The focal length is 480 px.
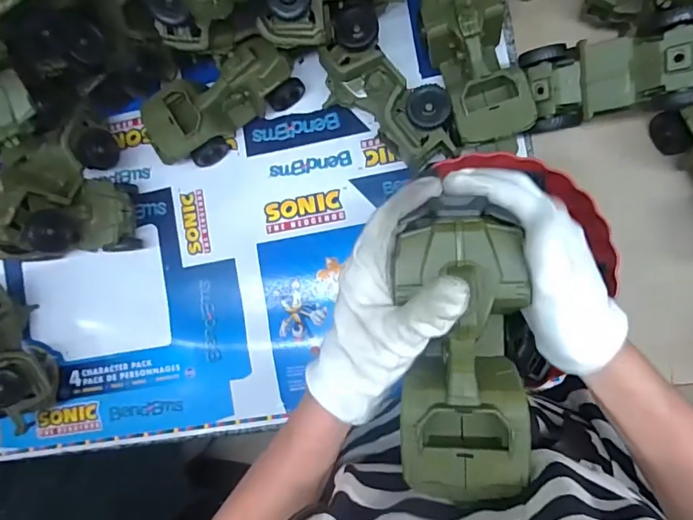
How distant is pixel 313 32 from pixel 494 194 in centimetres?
29.2

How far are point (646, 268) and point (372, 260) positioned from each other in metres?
0.421

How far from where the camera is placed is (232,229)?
1.908 ft

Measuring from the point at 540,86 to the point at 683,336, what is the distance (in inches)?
12.29

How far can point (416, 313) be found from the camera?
10.55 inches

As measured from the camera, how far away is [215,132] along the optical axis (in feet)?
1.789

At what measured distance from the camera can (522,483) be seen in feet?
0.935

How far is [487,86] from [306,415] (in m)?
0.381

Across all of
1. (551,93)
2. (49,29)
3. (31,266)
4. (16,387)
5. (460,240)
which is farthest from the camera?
(31,266)

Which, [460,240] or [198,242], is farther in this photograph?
[198,242]

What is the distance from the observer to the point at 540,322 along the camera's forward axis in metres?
0.283

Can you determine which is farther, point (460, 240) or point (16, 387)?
point (16, 387)

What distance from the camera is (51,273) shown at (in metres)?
0.620

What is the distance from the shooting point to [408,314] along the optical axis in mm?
274

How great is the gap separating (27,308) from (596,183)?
73.4 centimetres

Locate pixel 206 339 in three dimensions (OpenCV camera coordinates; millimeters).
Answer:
(-171, 97, 576)

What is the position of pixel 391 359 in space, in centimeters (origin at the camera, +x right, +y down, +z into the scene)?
(2.8, 6.3, 29.5)

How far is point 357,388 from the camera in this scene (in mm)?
312

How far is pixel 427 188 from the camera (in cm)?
30.0

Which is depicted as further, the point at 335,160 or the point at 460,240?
the point at 335,160

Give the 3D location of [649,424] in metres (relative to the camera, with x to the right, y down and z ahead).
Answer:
(0.191, 0.104, 0.297)

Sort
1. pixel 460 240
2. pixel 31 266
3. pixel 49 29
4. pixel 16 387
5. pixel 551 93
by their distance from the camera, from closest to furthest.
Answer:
pixel 460 240 < pixel 49 29 < pixel 551 93 < pixel 16 387 < pixel 31 266

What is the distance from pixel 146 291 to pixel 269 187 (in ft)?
0.667
